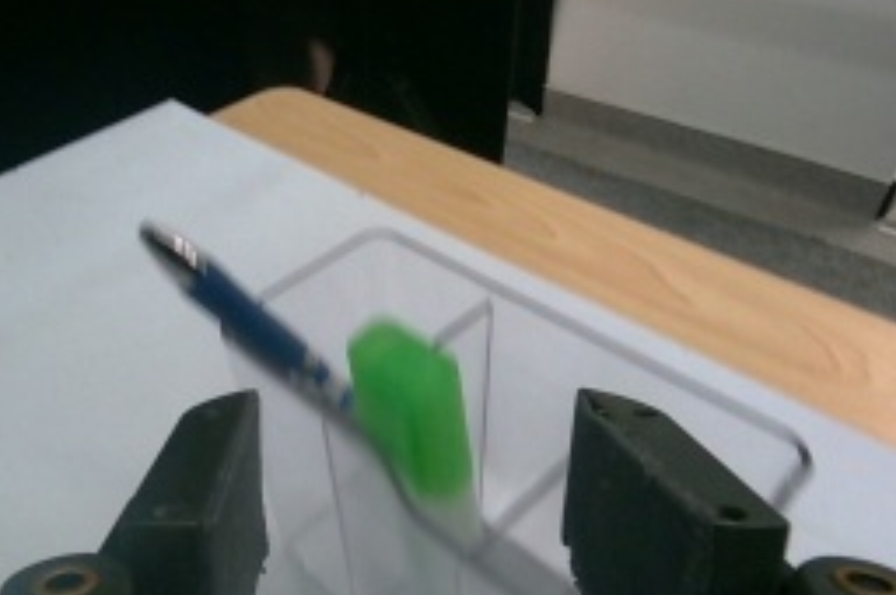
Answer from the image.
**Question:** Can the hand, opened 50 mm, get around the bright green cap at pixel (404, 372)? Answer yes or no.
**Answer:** yes

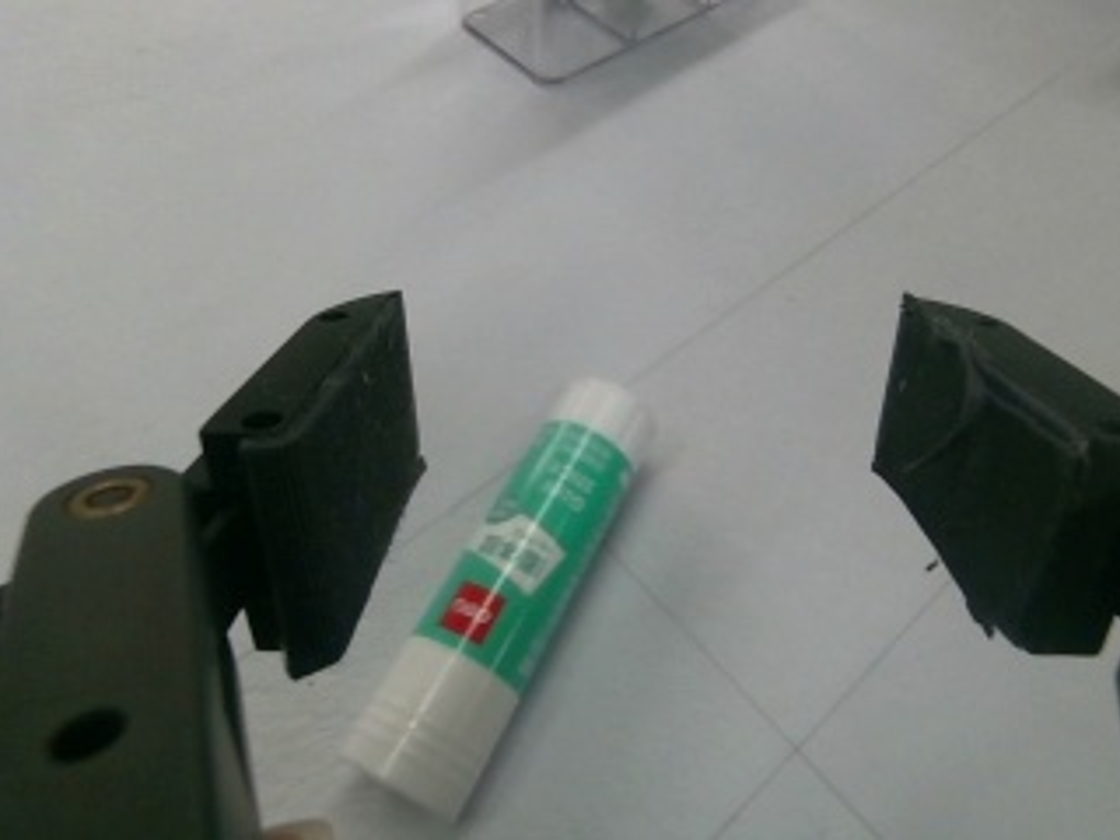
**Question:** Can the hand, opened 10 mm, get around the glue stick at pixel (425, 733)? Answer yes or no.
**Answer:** no

